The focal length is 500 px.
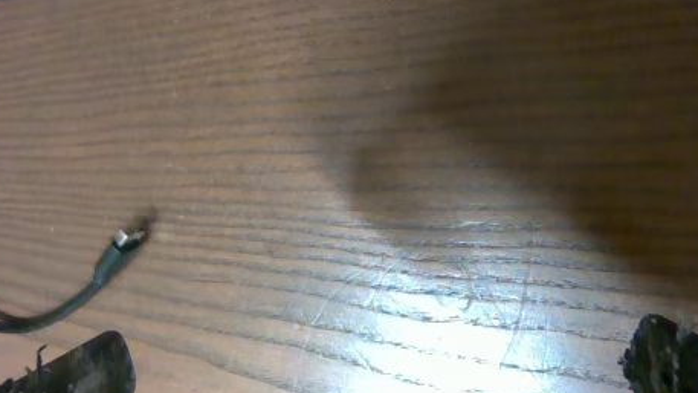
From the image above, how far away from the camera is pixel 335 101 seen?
0.143 metres

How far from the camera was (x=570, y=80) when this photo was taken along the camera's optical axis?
4.61 inches

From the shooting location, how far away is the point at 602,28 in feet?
0.371

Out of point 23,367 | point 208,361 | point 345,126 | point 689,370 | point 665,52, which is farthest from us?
point 23,367

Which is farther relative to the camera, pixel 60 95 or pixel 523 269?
pixel 60 95

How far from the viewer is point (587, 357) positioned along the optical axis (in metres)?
0.123

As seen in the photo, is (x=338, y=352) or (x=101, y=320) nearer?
(x=338, y=352)

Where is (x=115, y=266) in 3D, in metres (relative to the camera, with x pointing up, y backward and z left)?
(-0.026, -0.187, 0.087)

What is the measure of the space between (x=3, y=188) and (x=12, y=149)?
0.018 meters

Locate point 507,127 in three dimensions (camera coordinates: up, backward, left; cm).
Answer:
(1.7, -12.4, -4.0)

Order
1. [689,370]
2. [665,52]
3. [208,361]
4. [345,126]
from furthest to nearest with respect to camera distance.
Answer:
1. [208,361]
2. [345,126]
3. [665,52]
4. [689,370]

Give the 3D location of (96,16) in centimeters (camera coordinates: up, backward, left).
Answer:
(6.4, -17.7, 8.9)

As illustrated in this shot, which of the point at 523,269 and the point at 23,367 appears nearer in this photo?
the point at 523,269

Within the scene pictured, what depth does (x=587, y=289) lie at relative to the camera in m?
0.121

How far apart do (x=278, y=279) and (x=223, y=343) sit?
0.034m

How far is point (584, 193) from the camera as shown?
0.119 metres

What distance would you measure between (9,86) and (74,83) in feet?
0.120

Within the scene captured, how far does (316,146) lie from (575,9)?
0.077m

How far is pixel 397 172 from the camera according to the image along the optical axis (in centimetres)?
13.8

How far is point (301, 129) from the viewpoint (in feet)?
0.487

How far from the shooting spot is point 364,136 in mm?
141

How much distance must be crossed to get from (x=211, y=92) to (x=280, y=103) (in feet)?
0.085

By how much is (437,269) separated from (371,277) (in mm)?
20
